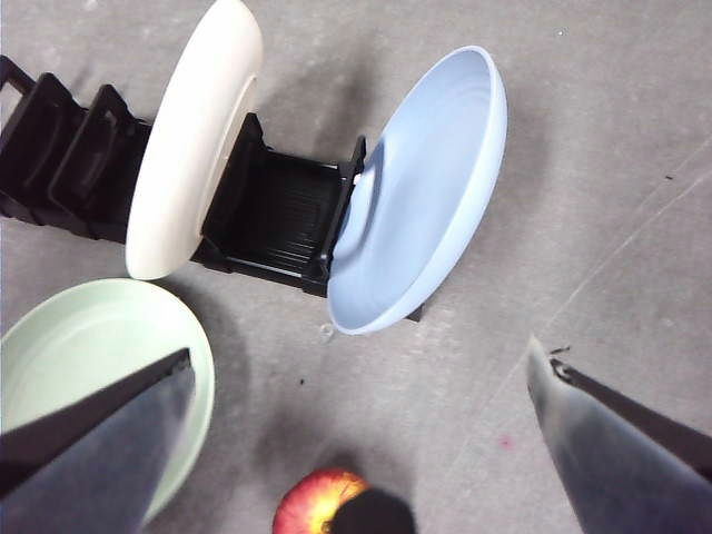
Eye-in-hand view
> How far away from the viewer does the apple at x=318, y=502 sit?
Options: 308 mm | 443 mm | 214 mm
308 mm
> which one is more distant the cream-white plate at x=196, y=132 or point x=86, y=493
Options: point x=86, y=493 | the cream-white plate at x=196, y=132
the cream-white plate at x=196, y=132
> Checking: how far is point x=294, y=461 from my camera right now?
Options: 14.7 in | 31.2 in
14.7 in
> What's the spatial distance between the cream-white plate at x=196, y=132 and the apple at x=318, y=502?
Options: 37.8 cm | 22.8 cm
22.8 cm
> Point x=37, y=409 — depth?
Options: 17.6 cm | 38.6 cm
38.6 cm
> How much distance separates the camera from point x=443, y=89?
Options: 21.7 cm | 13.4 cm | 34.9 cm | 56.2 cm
34.9 cm
